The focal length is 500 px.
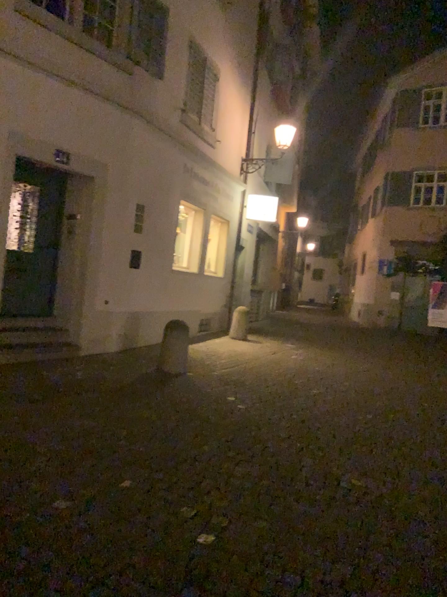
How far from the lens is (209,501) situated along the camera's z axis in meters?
3.19

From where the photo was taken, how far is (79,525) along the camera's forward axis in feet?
8.88

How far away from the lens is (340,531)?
305cm

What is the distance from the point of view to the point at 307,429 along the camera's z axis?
494 centimetres

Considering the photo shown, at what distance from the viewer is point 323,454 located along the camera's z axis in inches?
170

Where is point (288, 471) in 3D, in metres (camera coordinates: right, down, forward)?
(0.51, 1.39, 3.88)

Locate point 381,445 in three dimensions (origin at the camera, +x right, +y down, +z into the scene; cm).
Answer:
(151, 146, 474)

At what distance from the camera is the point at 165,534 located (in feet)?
9.03

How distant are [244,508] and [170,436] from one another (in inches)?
47.7

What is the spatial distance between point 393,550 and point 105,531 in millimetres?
1667

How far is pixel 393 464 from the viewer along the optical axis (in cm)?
431

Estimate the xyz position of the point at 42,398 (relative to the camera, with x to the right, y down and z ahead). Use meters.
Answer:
(-1.69, 1.00, 4.66)

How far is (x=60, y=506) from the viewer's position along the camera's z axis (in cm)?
285

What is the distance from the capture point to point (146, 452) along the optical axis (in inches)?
150
